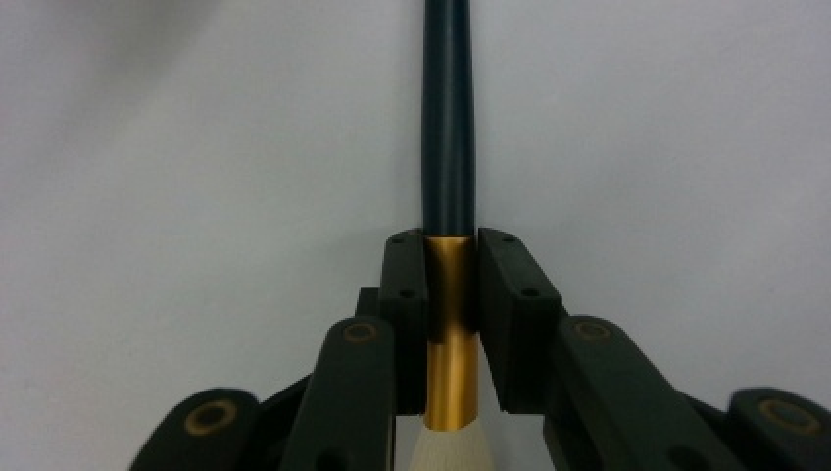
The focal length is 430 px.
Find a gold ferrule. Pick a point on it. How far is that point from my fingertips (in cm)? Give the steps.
Where the fingertips would meet: pixel (451, 264), depth ≈ 11.4 cm
Gold ferrule: pixel (451, 250), depth ≈ 8.8 cm
Ahead = object depth − fingertip depth = 8.8 − 11.4 = -2.6 cm
Right of the fingertips ≈ -0.2 cm
Down from the fingertips ≈ -0.5 cm
Total distance = √(ahead² + right² + down²) = √((-2.6)² + (-0.2)² + (-0.5)²) = 2.7 cm
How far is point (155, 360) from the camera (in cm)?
10.8
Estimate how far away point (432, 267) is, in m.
0.09
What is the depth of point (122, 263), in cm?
10.5
